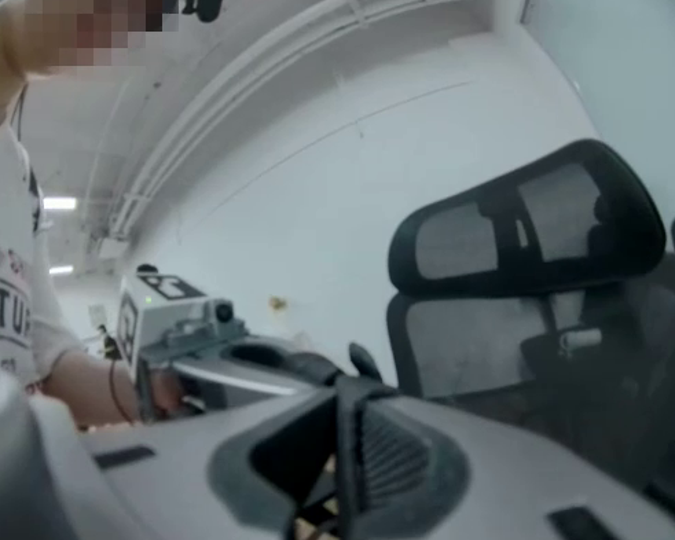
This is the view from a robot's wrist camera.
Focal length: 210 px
* **closer: the point at column 303, row 287 or the point at column 458, row 217:** The point at column 458, row 217.
* **the point at column 277, row 276 z distance from camera:** 1.67 metres.
* **camera depth of the point at column 342, row 308:** 1.45 metres.
* **true distance the point at column 278, row 253 to the point at column 277, row 276:** 0.19 metres.
* **the point at column 315, row 164 z-depth:** 1.49 metres.
* **the point at column 278, row 253 observed depth:** 1.66 metres.
